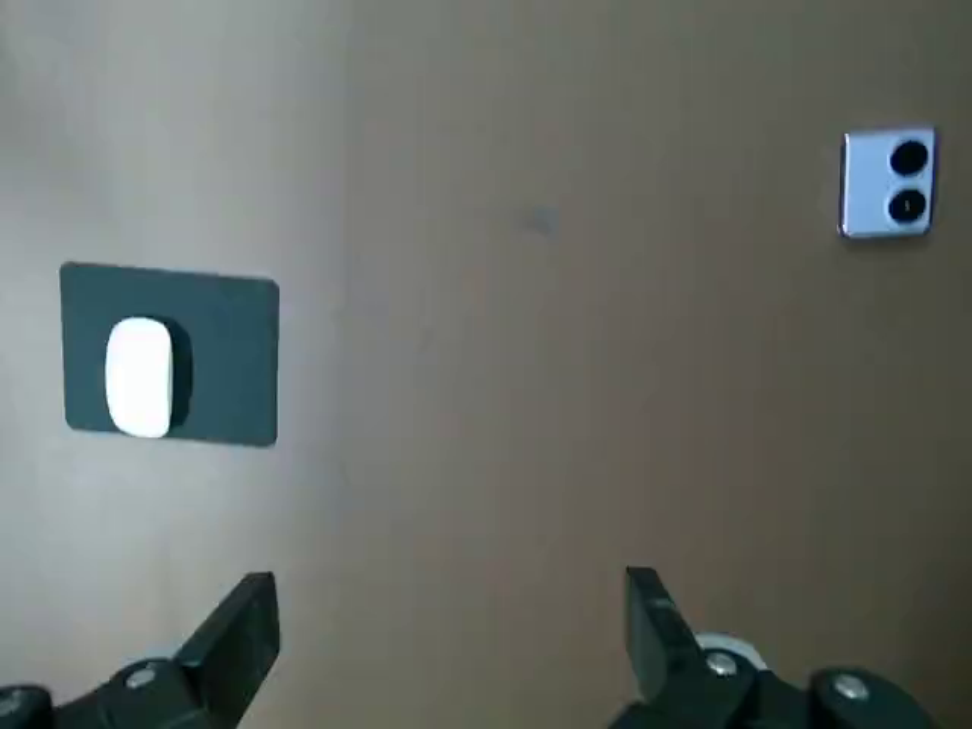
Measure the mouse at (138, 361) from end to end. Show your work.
Actual size ~ 11.4 cm
Edge pixels: (138, 318), (138, 436)
Size in the image = 436 - 318 = 118 px
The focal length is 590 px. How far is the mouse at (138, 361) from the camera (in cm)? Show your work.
Depth = focal length * actual size / size in the image = 590 * 11.4 / 118 = 57.0 cm
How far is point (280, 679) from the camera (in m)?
0.623
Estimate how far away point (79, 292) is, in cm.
55.0
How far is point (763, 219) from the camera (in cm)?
52.4
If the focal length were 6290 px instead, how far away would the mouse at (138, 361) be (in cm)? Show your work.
Depth = focal length * actual size / size in the image = 6290 * 11.4 / 118 = 607.7 cm
